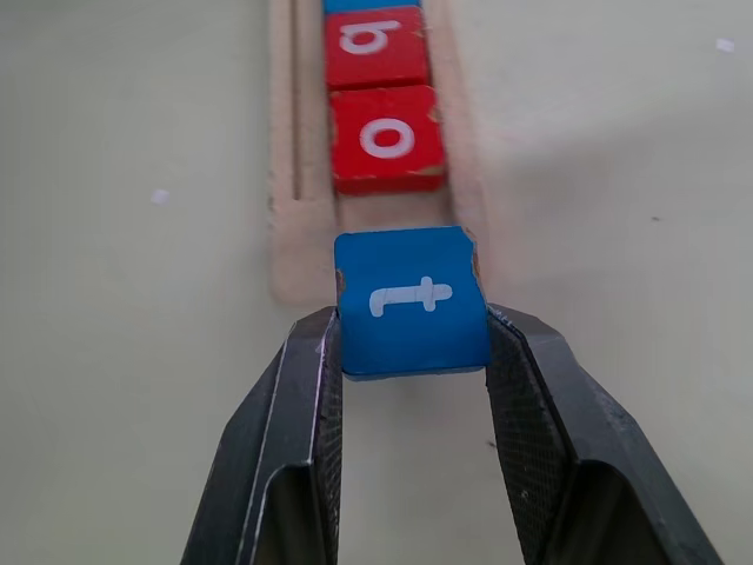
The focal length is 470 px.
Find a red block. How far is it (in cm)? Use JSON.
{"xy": [374, 46], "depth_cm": 14.3}
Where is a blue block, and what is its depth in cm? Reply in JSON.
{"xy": [412, 305], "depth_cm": 9.6}
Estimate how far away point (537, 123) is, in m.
0.142
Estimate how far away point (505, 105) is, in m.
0.145
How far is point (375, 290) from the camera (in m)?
0.099
